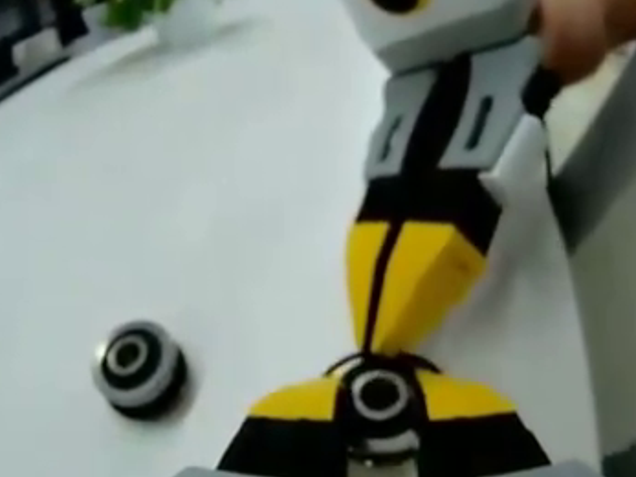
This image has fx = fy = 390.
the metal wheel at (376, 399) z distance from camera - 121 mm
point (596, 309) depth (from camera) - 176 mm
depth to point (605, 210) - 185 mm
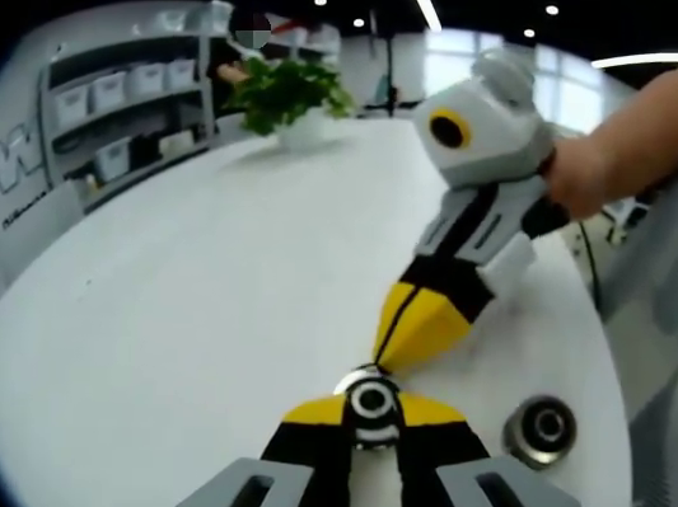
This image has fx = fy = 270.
point (141, 275) z distance from camera - 262 mm
the wheel at (372, 404) depth (from camera) - 113 mm
depth to point (358, 55) - 3908 mm
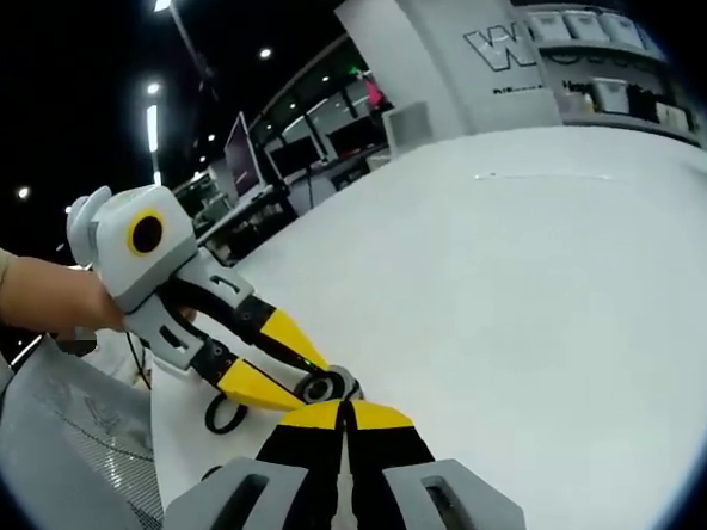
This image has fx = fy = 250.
point (155, 427) z distance from camera - 165 mm
the wheel at (325, 384) depth (from camera) - 132 mm
depth to point (211, 208) - 3013 mm
